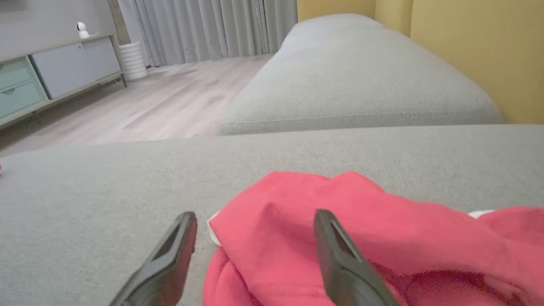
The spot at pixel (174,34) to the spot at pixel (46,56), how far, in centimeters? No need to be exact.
Roughly 192cm in a straight line.

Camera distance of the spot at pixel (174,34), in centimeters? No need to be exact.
377cm.

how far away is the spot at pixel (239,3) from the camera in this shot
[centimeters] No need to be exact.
352cm, roughly.

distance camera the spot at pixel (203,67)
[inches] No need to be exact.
The camera is 134in from the spot at pixel (203,67).

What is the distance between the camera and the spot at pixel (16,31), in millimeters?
2216mm from the camera.

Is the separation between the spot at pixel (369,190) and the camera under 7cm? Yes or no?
no

